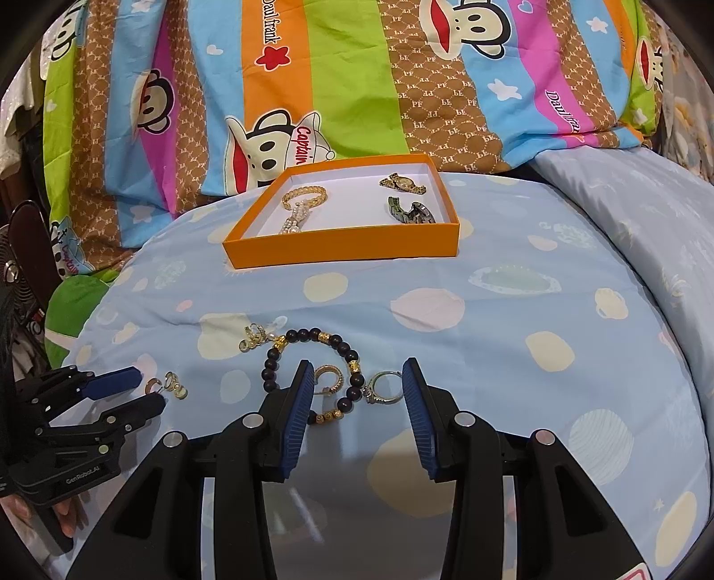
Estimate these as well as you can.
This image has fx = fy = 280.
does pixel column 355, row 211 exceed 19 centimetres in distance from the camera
yep
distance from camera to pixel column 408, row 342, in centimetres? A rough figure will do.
16 centimetres
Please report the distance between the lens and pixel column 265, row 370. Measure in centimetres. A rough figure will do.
16 centimetres
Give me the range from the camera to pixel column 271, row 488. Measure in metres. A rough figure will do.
0.11 metres
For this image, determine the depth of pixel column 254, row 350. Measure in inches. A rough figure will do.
7 inches
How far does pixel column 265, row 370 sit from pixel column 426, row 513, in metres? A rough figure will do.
0.12 metres
